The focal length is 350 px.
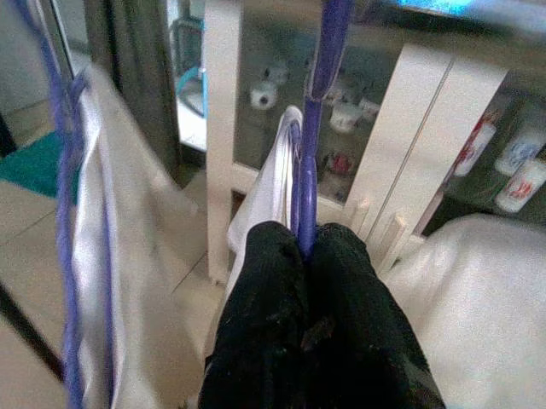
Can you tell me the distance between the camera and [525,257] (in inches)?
9.49

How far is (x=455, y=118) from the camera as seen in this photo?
48.1 cm

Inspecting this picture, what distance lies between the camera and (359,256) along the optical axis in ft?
0.252

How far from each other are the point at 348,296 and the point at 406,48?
1.560 ft

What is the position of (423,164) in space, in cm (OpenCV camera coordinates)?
(23.3, -5.5, 53.6)

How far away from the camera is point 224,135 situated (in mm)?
696

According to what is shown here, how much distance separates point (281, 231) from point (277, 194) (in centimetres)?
4.8

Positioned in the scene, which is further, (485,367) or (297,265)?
(485,367)

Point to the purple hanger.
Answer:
(315, 128)

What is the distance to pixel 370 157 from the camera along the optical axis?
56.7 cm

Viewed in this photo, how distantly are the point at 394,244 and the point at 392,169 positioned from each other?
0.142 m

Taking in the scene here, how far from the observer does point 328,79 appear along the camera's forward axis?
0.077 metres

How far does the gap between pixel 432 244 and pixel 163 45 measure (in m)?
0.950

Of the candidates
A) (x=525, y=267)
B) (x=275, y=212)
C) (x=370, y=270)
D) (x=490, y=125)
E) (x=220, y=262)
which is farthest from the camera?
(x=220, y=262)

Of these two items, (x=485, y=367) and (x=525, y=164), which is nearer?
(x=485, y=367)

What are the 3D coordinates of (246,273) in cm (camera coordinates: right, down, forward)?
(-0.6, 1.5, 7.2)

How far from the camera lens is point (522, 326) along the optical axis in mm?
242

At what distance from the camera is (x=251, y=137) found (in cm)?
70.3
